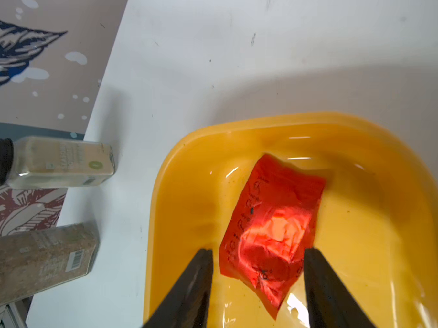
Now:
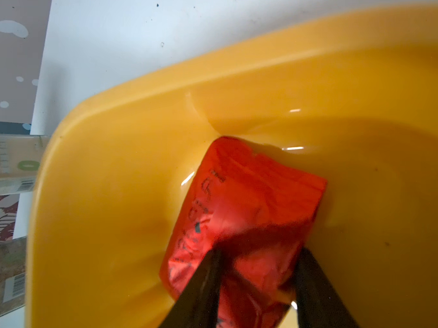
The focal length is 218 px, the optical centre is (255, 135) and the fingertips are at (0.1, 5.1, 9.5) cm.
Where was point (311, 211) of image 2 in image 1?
[318, 198]
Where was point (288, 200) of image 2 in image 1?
[305, 192]
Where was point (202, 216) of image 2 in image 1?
[254, 203]
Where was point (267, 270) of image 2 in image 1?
[294, 231]
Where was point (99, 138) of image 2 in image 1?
[200, 147]
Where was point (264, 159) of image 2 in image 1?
[289, 169]
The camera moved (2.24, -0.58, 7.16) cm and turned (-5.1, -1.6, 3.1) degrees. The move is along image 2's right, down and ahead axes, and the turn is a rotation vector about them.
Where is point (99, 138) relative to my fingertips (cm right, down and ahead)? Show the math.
In image 1: (200, 147)
Lens distortion: small
Without the rotation = (200, 147) rotated by (5.1, 1.6, -3.1) degrees = (207, 130)
Shift in x = 207 - 99 = 108 px
Pixels from centre = 207 - 255 = -48 px
Depth = (focal length * move right - pixels from centre * move ahead) / shift = (218 * 2.24 - (-48) * 7.16) / 108 = (488.32 - (-343.68)) / 108 = 832 / 108 = 7.7 cm
Right of the camera = (x - centre x) * depth / focal length = (99 - 255) * 7.7 / 218 = -5.5 cm
Down from the camera = (y - centre y) * depth / focal length = (138 - 135) * 7.7 / 218 = 0.1 cm
Offset = (right, down, depth) - fingertips = (-5.5, 0.1, 7.7) - (0.1, 5.1, 9.5) = (-5.6, -5.0, -1.8) cm
Would the fingertips close on that exact spot? no
